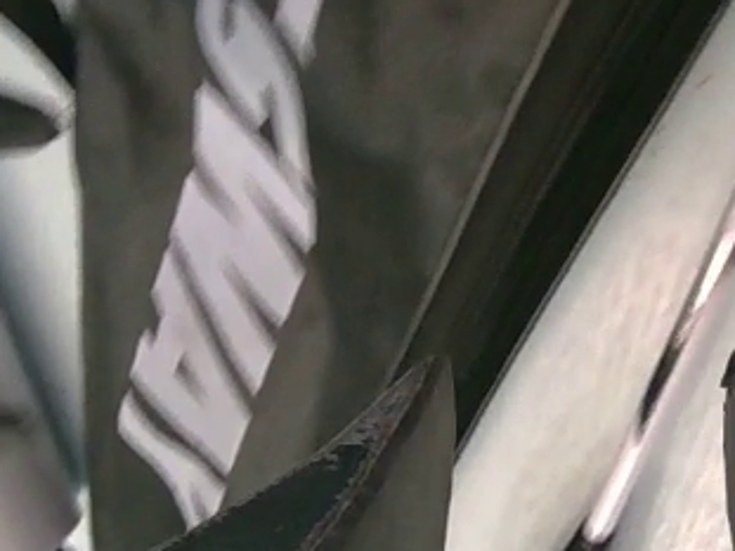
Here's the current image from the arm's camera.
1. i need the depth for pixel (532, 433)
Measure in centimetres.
about 27.4 centimetres
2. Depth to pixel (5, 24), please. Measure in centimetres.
about 32.6 centimetres
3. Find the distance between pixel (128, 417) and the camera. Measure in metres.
about 0.358 metres
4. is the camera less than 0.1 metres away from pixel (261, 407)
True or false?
false
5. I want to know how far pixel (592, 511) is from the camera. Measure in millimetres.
about 272 millimetres
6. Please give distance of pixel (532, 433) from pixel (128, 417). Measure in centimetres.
about 14.7 centimetres
